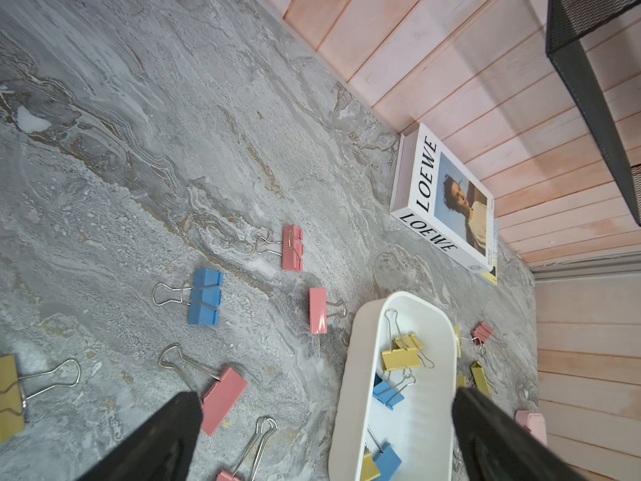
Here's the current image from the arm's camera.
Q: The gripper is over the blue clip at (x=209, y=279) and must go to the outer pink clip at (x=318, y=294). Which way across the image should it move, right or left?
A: right
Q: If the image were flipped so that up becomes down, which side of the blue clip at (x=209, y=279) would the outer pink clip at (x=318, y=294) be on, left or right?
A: right
